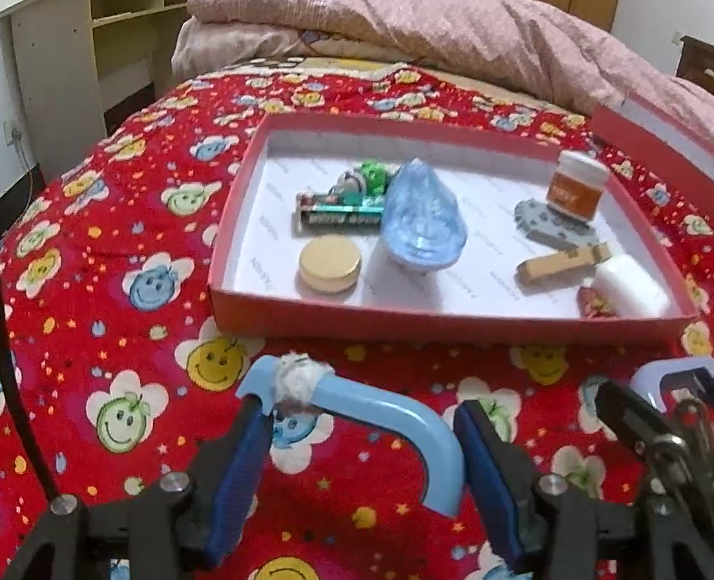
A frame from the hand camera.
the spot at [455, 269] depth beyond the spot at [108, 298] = 0.036 meters
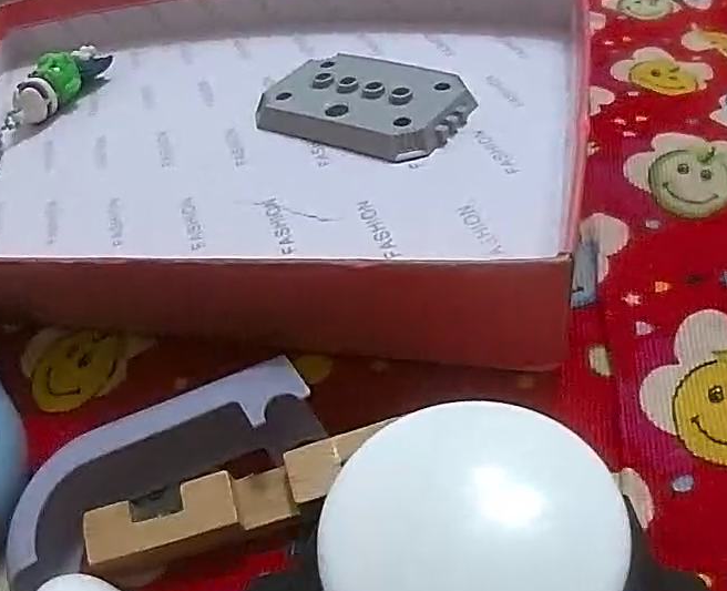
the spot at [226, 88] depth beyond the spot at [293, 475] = 0.117 meters
